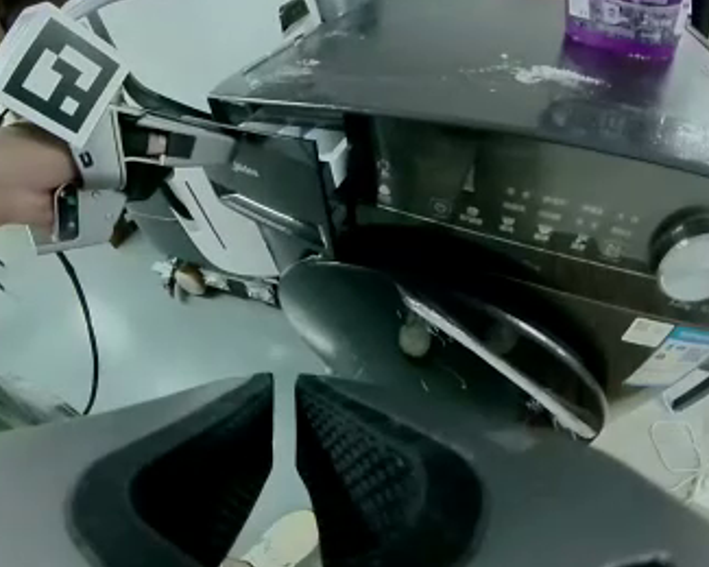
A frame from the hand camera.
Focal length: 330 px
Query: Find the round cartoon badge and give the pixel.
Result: Not in this picture.
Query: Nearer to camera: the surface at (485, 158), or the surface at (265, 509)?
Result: The surface at (485, 158).
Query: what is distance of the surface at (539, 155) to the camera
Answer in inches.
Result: ~8.4 inches.
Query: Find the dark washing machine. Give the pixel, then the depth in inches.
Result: (566, 177), 8.5 inches
